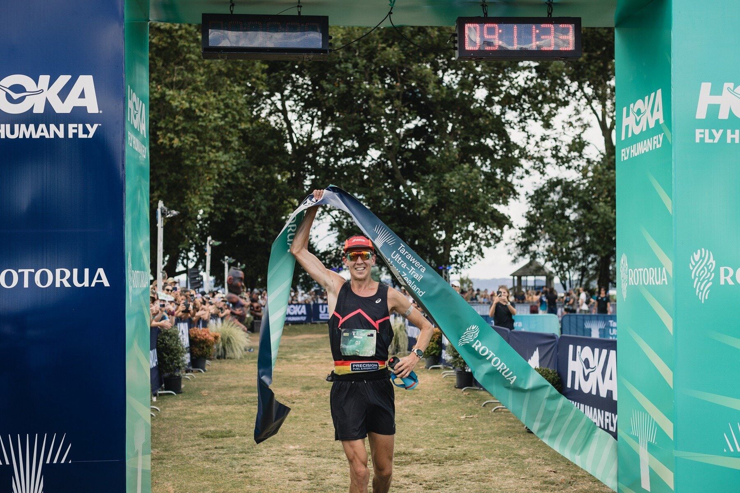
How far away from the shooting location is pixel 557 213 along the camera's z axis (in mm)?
32781

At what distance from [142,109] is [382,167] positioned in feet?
87.7

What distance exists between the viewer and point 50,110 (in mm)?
5574

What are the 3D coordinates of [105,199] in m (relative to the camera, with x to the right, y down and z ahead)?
(-1.93, -0.34, 5.57)

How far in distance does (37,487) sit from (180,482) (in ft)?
9.63

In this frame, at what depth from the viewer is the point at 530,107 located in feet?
105

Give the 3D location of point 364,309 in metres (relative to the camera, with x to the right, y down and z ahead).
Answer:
(-0.04, 0.51, 6.21)

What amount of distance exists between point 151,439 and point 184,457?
1.32 meters

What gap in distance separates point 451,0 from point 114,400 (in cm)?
442

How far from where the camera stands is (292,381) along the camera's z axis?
1705 cm

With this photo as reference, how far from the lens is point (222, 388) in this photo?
1628cm

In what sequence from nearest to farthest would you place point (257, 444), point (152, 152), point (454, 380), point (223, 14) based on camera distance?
point (223, 14), point (257, 444), point (454, 380), point (152, 152)

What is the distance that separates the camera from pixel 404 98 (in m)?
32.5

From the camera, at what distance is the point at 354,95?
30.6 meters

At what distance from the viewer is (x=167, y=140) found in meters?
26.2

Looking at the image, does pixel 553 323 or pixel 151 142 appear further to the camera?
pixel 151 142

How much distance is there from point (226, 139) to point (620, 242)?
23393mm

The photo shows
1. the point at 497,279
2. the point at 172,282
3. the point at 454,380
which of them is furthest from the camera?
the point at 497,279

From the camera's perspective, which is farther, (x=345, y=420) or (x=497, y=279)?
(x=497, y=279)

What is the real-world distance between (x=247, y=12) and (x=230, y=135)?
21606 mm

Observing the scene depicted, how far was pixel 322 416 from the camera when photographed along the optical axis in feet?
41.1

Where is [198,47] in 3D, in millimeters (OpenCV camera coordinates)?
(-6022, -7003, 26797)
